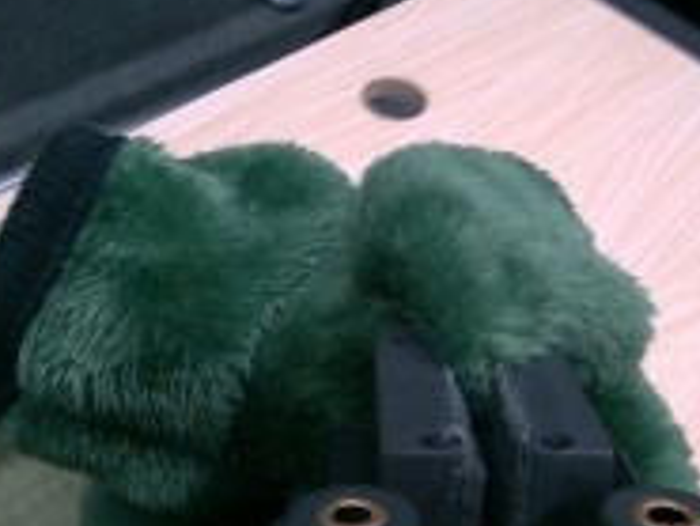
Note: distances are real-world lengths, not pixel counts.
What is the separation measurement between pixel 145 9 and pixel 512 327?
6.025ft

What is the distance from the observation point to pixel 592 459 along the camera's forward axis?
0.251 ft

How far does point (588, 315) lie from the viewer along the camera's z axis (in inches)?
3.86

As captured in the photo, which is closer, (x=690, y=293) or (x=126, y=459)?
(x=126, y=459)

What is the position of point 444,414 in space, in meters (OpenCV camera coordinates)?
(0.010, 0.016, 0.085)

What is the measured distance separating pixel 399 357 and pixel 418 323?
0.033ft

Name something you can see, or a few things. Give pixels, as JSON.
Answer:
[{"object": "black ribbed cuff", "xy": [13, 285]}]

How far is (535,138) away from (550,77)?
80mm

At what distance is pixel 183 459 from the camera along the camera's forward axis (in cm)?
12.1

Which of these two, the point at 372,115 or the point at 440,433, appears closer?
the point at 440,433

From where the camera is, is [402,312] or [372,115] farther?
[372,115]

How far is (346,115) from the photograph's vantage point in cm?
61.5

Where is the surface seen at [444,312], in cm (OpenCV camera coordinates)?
(1.1, 0.6, 9.9)

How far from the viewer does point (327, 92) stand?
630 mm

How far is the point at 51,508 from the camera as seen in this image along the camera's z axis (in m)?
0.397

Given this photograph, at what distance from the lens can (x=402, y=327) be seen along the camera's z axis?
0.108 meters

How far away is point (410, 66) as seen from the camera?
25.97 inches

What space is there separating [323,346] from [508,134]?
21.01 inches
